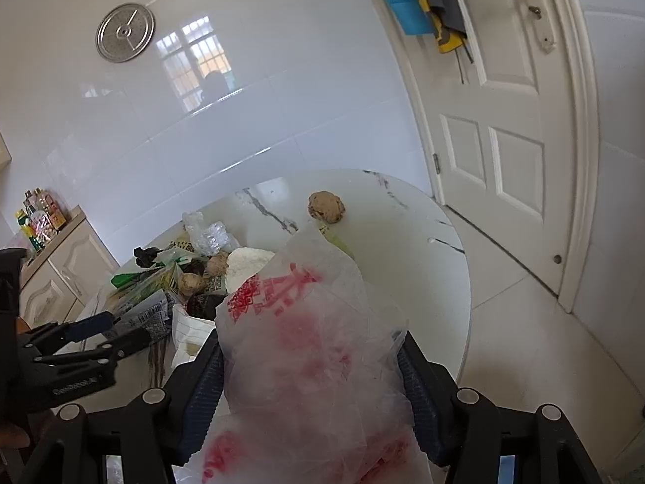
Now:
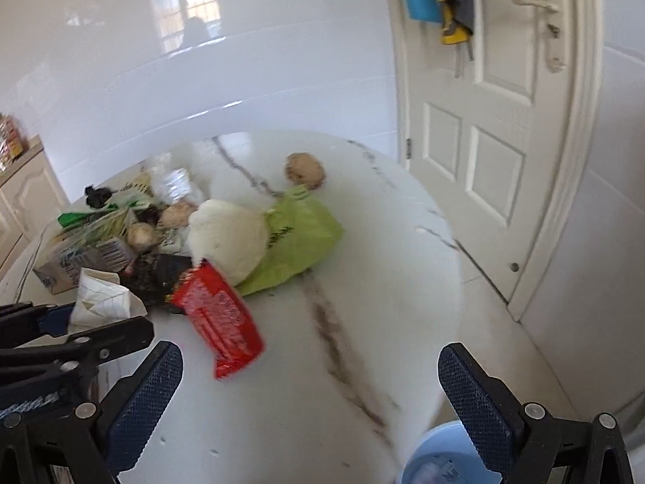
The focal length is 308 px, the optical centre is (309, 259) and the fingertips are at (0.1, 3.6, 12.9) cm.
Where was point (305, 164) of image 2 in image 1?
[325, 201]
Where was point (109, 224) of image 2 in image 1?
[160, 279]
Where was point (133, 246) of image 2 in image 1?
[183, 293]
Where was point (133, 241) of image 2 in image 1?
[185, 287]
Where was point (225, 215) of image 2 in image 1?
[253, 260]
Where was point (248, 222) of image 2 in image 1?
[276, 262]
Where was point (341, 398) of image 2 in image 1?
[370, 405]
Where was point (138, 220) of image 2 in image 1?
[185, 271]
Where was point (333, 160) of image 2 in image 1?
[350, 193]
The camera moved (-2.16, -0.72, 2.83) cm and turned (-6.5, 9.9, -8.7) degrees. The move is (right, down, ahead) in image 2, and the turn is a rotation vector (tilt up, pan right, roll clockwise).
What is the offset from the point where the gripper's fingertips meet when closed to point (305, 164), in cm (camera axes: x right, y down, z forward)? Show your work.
Match in image 1: (325, 201)
Lens distortion: small
Corrected for the turn = (325, 201) rotated by (6.5, -9.9, 8.7) degrees = (283, 163)
Disparity in x = 283 - 305 = -22 px
Pixels from centre = 283 - 309 = -26 px
Depth = (focal length × move right - pixels from centre × move ahead) / disparity = (308 × (-2.16) - (-26) × 2.83) / (-22) = (-665.28 - (-73.58)) / (-22) = -591.7 / (-22) = 26.9 cm
Right of the camera ≈ -0.4 cm
Down from the camera ≈ -8.6 cm
Offset = (right, down, depth) - fingertips = (-0.4, -8.6, 26.9) - (0.1, 3.6, 12.9) = (-0.5, -12.2, 14.0) cm
Between the fingers? no
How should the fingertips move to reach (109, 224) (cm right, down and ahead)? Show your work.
Match in image 1: (160, 279)
Lens distortion: too large to triangulate
Depth by eye ≈ 22.0 cm
Right of the camera ≈ -16.9 cm
Down from the camera ≈ -3.0 cm
Offset = (right, down, depth) - fingertips = (-16.9, -3.0, 22.0) - (0.1, 3.6, 12.9) = (-17.0, -6.6, 9.1) cm
Between the fingers? no
